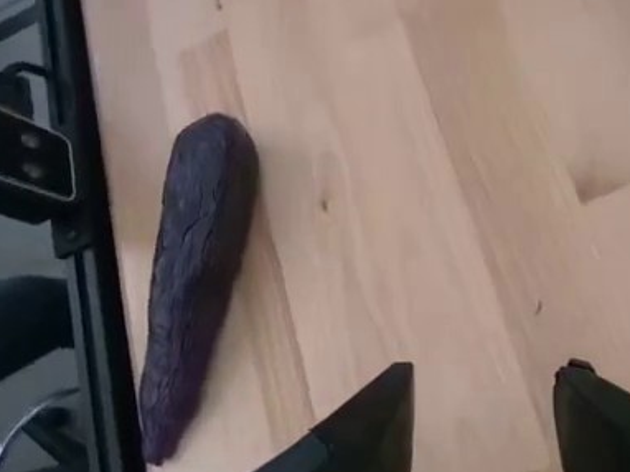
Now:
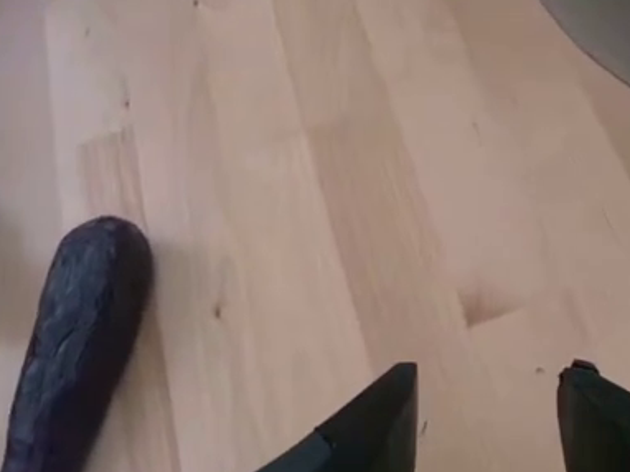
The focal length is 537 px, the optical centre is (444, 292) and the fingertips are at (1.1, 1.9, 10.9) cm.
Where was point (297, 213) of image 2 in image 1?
[397, 100]
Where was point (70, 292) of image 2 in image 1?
[189, 186]
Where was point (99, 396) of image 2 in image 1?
[223, 285]
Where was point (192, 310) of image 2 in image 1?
[300, 204]
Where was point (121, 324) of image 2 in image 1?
[234, 218]
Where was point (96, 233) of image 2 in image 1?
[207, 129]
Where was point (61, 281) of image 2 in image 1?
[180, 176]
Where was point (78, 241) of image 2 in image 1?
[191, 138]
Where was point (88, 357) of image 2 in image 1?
[210, 246]
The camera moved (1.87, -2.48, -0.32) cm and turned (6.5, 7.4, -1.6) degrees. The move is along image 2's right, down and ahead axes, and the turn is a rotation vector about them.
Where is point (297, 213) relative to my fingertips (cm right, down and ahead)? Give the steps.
Same point in image 1: (397, 100)
Lens distortion: small
Without the rotation = (397, 100) rotated by (-6.5, -7.4, 1.6) degrees = (333, 161)
Disparity in y = 161 - 213 = -52 px
Pixels from centre = 161 - 292 = -131 px
Depth = (focal length · move down - pixels from centre · move ahead) / disparity = (537 · (-2.48) - (-131) · (-0.32)) / (-52) = (-1331.76 - 41.92) / (-52) = -1373.68 / (-52) = 26.4 cm
Right of the camera = (x - centre x) · depth / focal length = (297 - 444) · 26.4 / 537 = -7.2 cm
Down from the camera = (y - centre y) · depth / focal length = (213 - 292) · 26.4 / 537 = -3.9 cm
From the fingertips = (right, down, depth) - fingertips = (-7.2, -3.9, 26.4) - (1.1, 1.9, 10.9) = (-8.3, -5.8, 15.5) cm
Between the fingers? no
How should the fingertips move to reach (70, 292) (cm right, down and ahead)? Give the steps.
Same point in image 1: (189, 186)
Lens distortion: small
Without the rotation = (189, 186) rotated by (-6.5, -7.4, 1.6) degrees = (106, 234)
Disparity in y = 234 - 292 = -58 px
Pixels from centre = 234 - 292 = -58 px
Depth = (focal length · move down - pixels from centre · move ahead) / disparity = (537 · (-2.48) - (-58) · (-0.32)) / (-58) = (-1331.76 - 18.56) / (-58) = -1350.32 / (-58) = 23.3 cm
Right of the camera ≈ -16.5 cm
Down from the camera ≈ 0.0 cm
From the fingertips = (right, down, depth) - fingertips = (-16.5, 0.0, 23.3) - (1.1, 1.9, 10.9) = (-17.6, -1.9, 12.4) cm
Between the fingers? no
